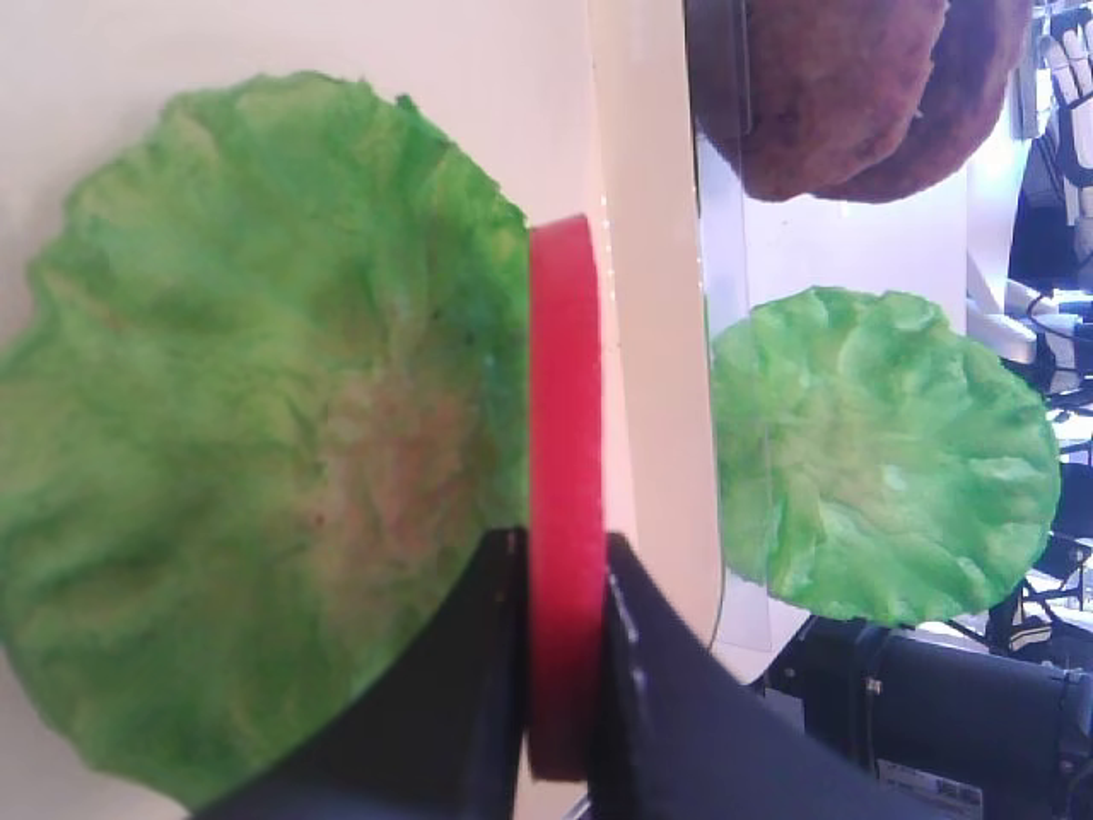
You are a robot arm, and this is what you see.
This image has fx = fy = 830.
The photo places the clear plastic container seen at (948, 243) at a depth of 57 centimeters.
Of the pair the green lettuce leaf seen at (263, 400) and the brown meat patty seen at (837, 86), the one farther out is the brown meat patty.
